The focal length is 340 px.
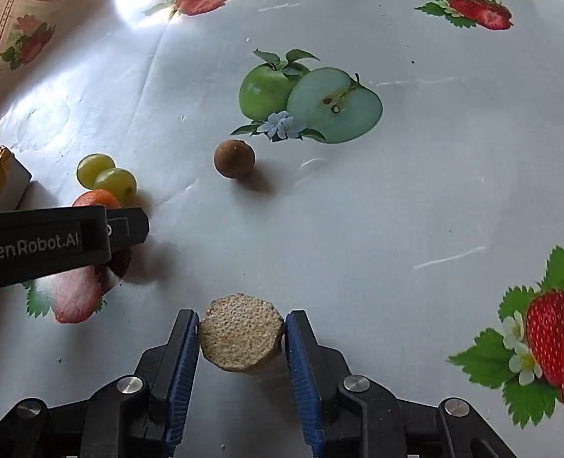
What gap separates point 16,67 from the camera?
1.031 ft

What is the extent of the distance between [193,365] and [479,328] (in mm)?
110

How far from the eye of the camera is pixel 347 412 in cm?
7.5

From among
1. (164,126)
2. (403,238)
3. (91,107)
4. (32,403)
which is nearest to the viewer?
(32,403)

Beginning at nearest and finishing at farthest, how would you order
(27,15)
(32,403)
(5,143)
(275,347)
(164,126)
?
(32,403)
(275,347)
(164,126)
(5,143)
(27,15)

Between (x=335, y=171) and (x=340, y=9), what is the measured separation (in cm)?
16.4

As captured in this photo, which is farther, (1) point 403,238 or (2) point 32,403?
(1) point 403,238

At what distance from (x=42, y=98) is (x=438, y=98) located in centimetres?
36.0

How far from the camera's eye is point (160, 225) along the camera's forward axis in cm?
18.0

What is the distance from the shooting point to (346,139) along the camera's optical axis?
7.27 inches

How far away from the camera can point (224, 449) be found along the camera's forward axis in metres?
0.112

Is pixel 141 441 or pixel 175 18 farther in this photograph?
pixel 175 18

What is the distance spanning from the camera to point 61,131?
24.5cm

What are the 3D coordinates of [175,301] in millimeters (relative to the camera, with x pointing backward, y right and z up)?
(-154, -49, -35)

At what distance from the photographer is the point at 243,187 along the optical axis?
0.182 meters

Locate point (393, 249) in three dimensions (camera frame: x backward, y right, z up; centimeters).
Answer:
(-14.7, 5.0, -0.9)

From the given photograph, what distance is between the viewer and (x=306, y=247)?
0.513 feet

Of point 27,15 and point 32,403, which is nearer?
point 32,403

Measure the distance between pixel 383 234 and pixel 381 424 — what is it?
0.098m

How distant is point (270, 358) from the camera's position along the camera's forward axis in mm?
112

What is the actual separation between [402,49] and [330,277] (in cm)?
17.5

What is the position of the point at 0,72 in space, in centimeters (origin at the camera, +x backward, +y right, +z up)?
(-31.1, -37.3, 21.9)
